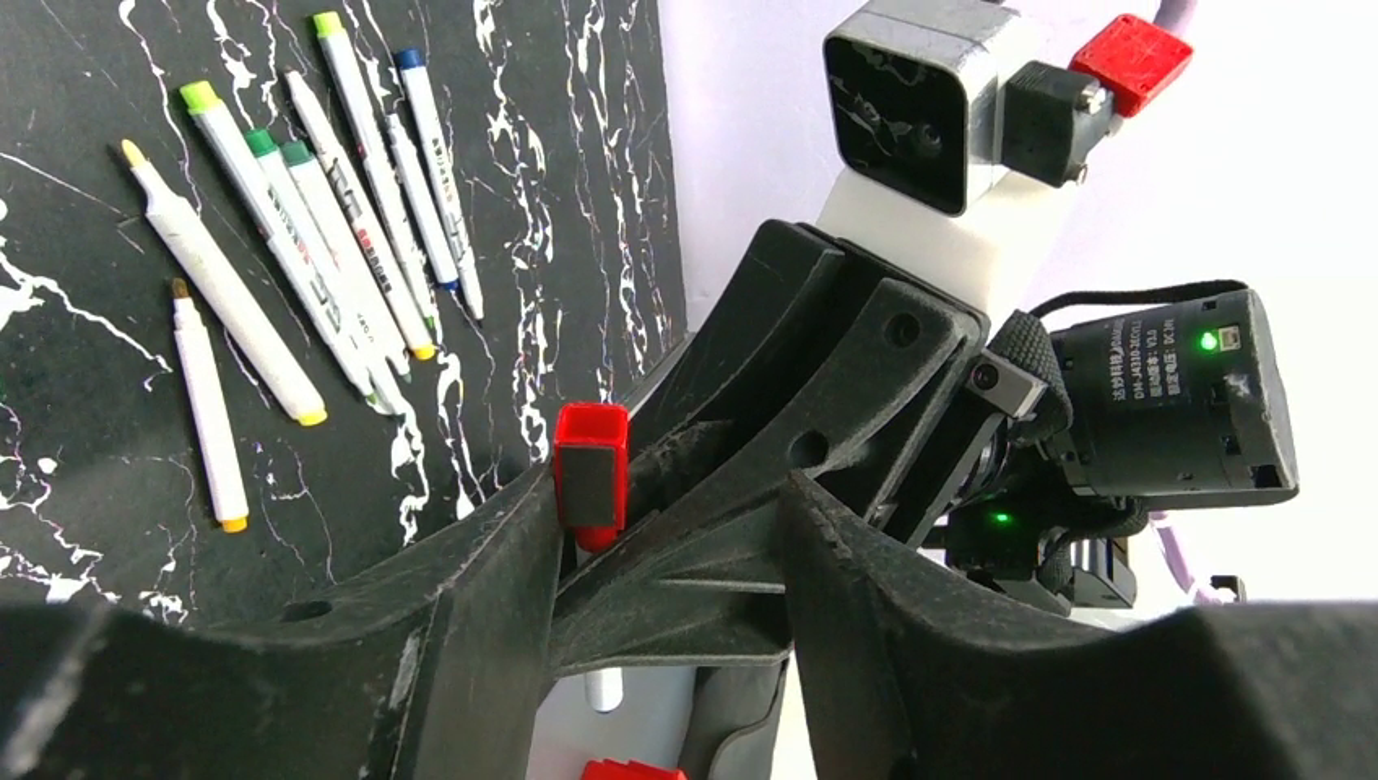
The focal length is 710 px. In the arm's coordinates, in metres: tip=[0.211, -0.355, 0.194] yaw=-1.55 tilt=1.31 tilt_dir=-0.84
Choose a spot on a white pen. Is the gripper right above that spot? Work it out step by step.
White pen: at (189, 329)
Going straight down, the gripper lands at: (104, 422)
Offset right in the picture ≈ 0.025 m
Offset up in the picture ≈ 0.026 m
Picture right, in the arm's axes = (cos(yaw), sin(yaw)) = (cos(-1.55), sin(-1.55)) = (0.021, -1.000)
Picture up, in the arm's axes = (-sin(yaw), cos(yaw)) = (1.000, 0.021)
Move = offset right × picture right + offset up × picture up = 0.025 × (0.021, -1.000) + 0.026 × (1.000, 0.021) = (0.027, -0.024) m
Target = tip + move = (0.211, -0.355) + (0.027, -0.024) = (0.238, -0.379) m
Distance to move = √(0.027² + (-0.024)²) = 0.036 m
Lined up (within 0.02 m)? 0.036 ≥ 0.02, so no
